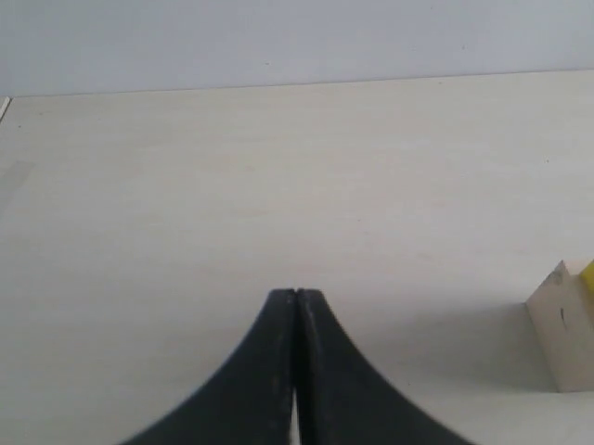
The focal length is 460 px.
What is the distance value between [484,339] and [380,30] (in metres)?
0.376

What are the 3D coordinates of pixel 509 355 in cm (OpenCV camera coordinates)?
(18.4, 13.3, 39.8)

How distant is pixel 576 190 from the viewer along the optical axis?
505 mm

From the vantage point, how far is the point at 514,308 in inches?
16.73

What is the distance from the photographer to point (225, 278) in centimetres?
45.2

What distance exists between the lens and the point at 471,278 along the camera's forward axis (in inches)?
17.48

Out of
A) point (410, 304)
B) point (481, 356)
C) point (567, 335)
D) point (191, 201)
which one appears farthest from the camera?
point (191, 201)

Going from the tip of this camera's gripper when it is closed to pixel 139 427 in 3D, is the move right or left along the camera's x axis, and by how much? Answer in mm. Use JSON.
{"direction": "left", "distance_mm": 127}

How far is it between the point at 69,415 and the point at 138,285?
122mm

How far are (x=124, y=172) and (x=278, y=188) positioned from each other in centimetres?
18.4

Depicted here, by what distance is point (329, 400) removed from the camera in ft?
0.228

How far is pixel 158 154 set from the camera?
55.8 centimetres

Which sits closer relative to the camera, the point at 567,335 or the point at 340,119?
the point at 567,335

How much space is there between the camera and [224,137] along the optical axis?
573mm

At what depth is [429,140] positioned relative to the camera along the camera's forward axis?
560 millimetres

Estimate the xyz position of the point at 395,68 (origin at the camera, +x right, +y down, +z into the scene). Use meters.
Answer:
(0.135, -0.180, 0.617)

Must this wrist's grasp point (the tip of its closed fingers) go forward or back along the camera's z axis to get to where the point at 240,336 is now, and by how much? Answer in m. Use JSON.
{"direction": "forward", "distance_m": 0.295}

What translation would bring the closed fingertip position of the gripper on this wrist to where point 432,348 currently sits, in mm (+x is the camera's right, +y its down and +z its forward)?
(118, 97, 285)

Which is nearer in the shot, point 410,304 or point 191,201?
point 410,304

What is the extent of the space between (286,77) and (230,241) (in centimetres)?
26.1

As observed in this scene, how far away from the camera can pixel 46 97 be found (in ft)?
2.066

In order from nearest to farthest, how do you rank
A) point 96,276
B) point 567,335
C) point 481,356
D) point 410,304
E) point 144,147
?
1. point 567,335
2. point 481,356
3. point 410,304
4. point 96,276
5. point 144,147

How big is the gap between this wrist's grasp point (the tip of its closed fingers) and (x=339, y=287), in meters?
0.329

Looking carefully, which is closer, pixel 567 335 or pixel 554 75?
pixel 567 335

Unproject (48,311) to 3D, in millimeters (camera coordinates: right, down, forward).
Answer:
(-233, 104, 436)

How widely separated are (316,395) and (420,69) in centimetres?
60.9

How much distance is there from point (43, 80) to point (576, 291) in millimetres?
647
